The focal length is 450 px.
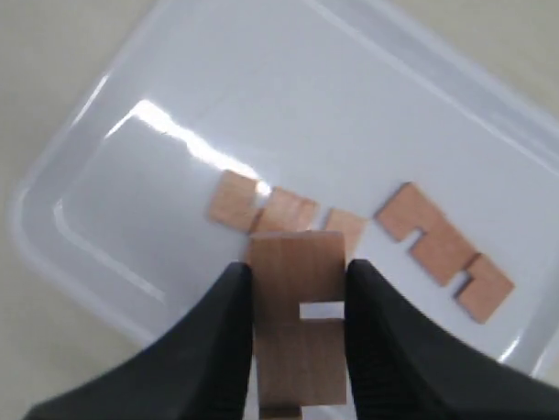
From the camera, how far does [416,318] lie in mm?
86

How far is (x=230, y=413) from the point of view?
8.3cm

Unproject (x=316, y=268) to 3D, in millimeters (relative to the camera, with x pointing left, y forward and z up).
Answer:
(-10, 124, -16)

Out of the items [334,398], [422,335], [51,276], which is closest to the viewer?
[422,335]

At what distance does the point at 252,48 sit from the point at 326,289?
151 millimetres

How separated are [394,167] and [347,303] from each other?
0.136m

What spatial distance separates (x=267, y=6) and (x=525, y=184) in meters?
0.163

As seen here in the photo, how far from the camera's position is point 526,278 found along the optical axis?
235 mm

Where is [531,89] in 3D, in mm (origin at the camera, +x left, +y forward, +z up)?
(-134, 240, 64)

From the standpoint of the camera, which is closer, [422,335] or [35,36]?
[422,335]

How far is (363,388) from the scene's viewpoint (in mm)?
99

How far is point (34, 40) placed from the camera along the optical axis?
0.223 m

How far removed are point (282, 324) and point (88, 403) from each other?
0.073 metres

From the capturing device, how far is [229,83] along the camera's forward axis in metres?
0.228

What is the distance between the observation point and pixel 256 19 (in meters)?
0.230

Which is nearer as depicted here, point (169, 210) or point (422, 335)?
point (422, 335)

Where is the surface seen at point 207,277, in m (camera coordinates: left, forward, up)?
(0.035, 0.223, -0.033)

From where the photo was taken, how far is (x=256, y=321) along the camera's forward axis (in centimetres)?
12.5

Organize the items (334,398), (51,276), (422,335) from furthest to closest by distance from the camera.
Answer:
(51,276) > (334,398) > (422,335)

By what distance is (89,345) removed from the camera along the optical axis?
219 millimetres

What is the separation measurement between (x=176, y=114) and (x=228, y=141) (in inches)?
1.16

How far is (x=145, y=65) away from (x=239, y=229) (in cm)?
9.5

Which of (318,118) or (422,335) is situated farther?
(318,118)
